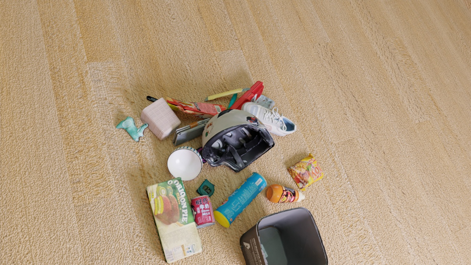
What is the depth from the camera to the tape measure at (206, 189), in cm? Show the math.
Opposite edges: (210, 182), (200, 195)
Real span across the line of sight ≈ 5.5 cm
Span in pixels = √((210 − 200)² + (195 − 182)²) = 16 px
Focal length ≈ 340 px
Depth = focal length × real span / span in pixels = 340 × 5.5 / 16 = 116.9 cm
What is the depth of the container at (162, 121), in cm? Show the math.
Opposite edges: (149, 105), (170, 134)
Real span across the line of sight ≈ 12.5 cm
Span in pixels = √((170 − 149)² + (134 − 105)²) = 36 px
Depth = focal length × real span / span in pixels = 340 × 12.5 / 36 = 118.1 cm
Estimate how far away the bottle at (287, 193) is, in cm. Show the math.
Opposite edges: (266, 195), (304, 195)
Real span across the line of sight ≈ 13.9 cm
Span in pixels = 304 − 266 = 38 px
Depth = focal length × real span / span in pixels = 340 × 13.9 / 38 = 124.4 cm
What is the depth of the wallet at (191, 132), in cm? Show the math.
Opposite edges: (174, 134), (209, 119)
Real span across the line of sight ≈ 13.4 cm
Span in pixels = √((209 − 174)² + (134 − 119)²) = 38 px
Depth = focal length × real span / span in pixels = 340 × 13.4 / 38 = 119.9 cm
